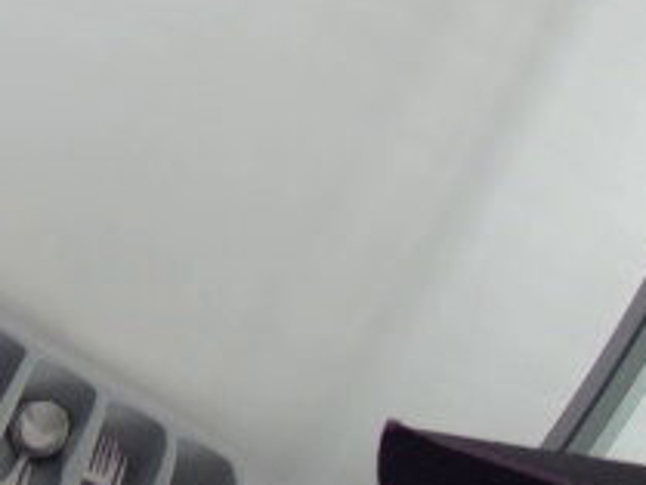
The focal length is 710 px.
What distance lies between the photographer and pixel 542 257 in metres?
0.940

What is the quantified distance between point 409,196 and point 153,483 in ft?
1.643

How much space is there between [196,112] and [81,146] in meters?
0.134

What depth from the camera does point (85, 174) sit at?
0.749 m

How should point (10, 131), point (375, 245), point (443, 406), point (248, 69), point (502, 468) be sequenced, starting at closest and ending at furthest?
1. point (502, 468)
2. point (10, 131)
3. point (248, 69)
4. point (375, 245)
5. point (443, 406)

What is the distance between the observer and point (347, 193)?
2.761ft

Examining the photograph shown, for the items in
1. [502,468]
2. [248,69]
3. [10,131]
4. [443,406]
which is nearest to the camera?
[502,468]

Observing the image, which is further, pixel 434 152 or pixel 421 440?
pixel 434 152

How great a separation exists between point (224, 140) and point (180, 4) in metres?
0.163

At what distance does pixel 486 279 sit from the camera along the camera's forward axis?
0.919 meters

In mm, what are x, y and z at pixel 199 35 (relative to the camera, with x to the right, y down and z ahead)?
(-133, -234, 760)

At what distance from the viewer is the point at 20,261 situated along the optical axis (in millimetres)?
743

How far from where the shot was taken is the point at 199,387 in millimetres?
830

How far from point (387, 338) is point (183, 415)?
0.897 feet

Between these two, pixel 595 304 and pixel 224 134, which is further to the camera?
pixel 595 304

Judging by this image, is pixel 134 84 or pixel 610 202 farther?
pixel 610 202

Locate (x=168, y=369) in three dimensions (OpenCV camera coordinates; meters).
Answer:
(-0.182, 0.152, 0.816)

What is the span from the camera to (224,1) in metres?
0.761

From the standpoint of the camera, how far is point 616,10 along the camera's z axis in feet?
3.008

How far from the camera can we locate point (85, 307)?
77.4 centimetres

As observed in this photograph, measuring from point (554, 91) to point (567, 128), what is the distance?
0.175ft

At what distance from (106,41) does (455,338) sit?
0.573 metres

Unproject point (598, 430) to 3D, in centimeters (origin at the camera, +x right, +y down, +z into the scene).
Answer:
(30.3, 19.5, 69.9)
